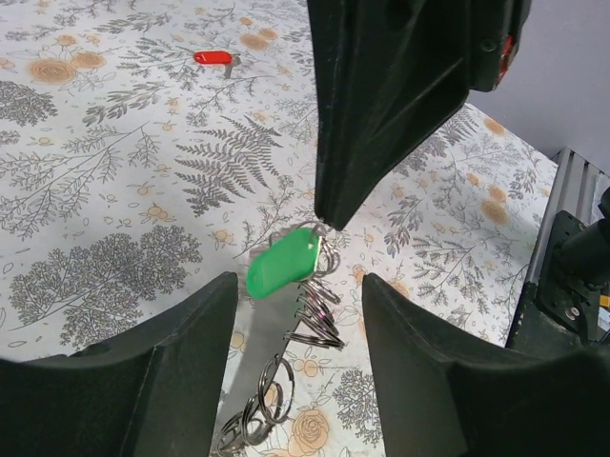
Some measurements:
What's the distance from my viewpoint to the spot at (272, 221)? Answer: 14.0 in
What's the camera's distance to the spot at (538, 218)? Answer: 19.9 in
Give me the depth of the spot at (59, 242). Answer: 10.9 in
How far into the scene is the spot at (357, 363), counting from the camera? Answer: 11.8 in
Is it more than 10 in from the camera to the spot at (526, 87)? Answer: Yes
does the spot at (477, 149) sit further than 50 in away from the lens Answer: No
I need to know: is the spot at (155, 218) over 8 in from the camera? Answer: Yes
